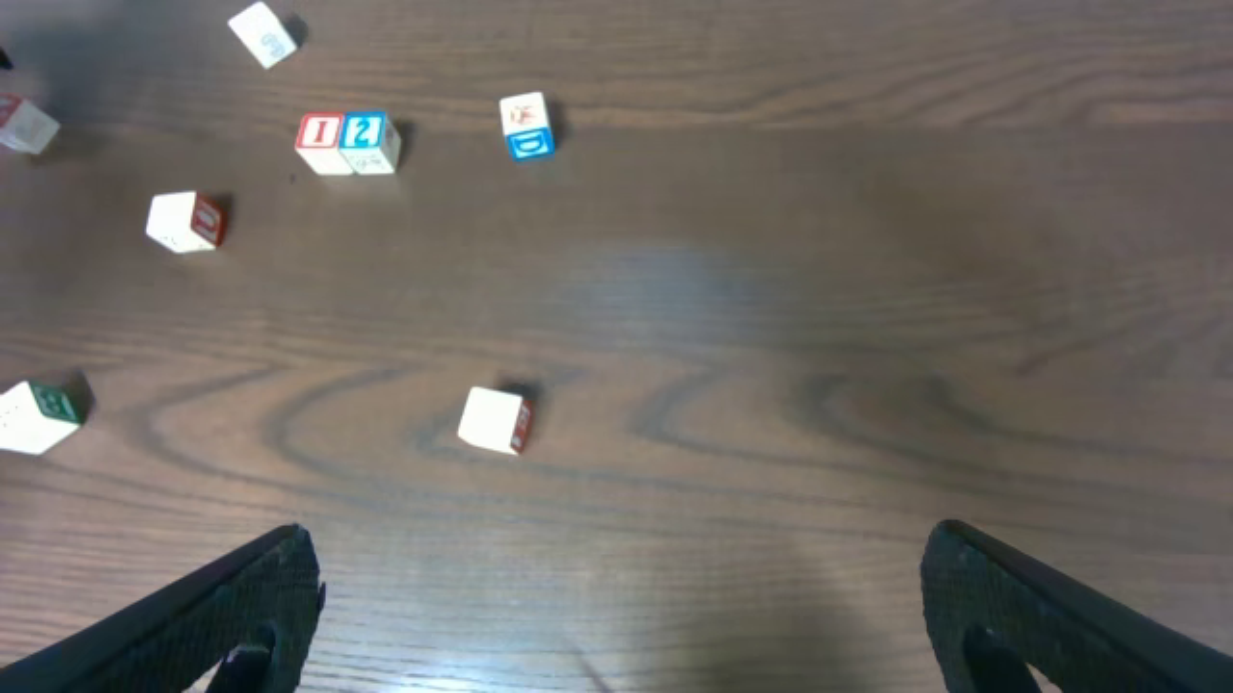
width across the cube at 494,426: 0.038 m.
